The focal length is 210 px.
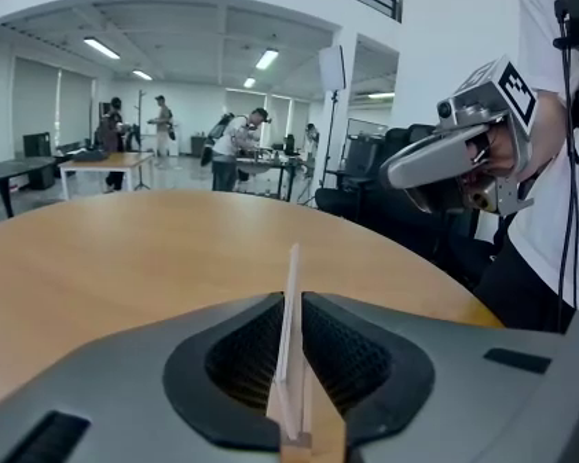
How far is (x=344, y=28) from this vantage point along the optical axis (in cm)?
153.4

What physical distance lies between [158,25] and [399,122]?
3.616 m

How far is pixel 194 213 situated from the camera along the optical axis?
460 mm

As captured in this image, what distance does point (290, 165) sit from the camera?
228.9cm

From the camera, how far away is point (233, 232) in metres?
0.414

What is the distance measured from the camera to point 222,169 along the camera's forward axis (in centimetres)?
219.7

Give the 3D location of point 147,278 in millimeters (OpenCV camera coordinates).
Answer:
(-196, 71, 264)

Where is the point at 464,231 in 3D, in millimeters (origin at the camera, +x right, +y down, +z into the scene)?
(1119, 41, 1115)

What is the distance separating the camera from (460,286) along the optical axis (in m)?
0.315

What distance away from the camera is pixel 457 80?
4.185 ft

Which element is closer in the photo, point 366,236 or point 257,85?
point 366,236

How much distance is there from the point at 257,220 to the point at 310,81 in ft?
15.332

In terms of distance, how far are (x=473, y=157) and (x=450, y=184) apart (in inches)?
2.04

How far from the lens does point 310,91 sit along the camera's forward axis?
13.006 ft

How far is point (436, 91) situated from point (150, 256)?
8.233ft

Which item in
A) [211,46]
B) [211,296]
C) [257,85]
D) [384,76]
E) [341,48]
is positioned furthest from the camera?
[257,85]

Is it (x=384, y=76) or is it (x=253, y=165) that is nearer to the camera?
(x=253, y=165)
